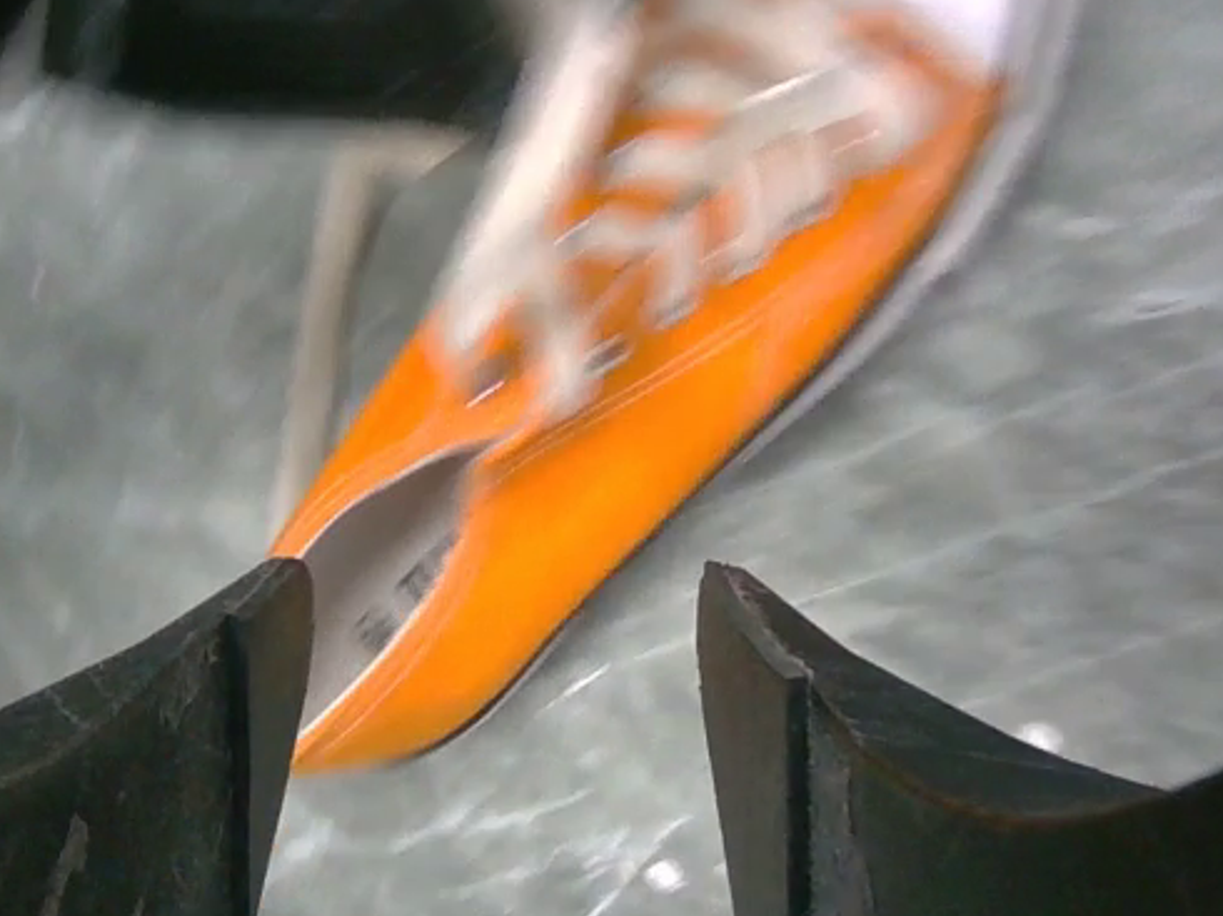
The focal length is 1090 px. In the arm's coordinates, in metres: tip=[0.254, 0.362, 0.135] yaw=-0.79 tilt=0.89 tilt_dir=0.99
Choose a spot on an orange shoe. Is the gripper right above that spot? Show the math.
Orange shoe: pixel (769, 133)
Where the gripper would land: (614, 539)
Offset right in the picture ~ 0.033 m
Offset up in the picture ~ 0.080 m
Picture right, in the arm's axes = (cos(yaw), sin(yaw)) = (cos(-0.79), sin(-0.79)) = (0.704, -0.710)
Picture up, in the arm's axes = (-sin(yaw), cos(yaw)) = (0.710, 0.704)
Move = offset right * picture right + offset up * picture up = 0.033 * (0.704, -0.710) + 0.080 * (0.710, 0.704) = (0.080, 0.033) m
Goal = tip + move = (0.254, 0.362) + (0.080, 0.033) = (0.334, 0.395) m
Length of the move = sqrt(0.080**2 + 0.033**2) = 0.087 m
Lined up (within 0.02 m)? 0.087 >= 0.02, so no
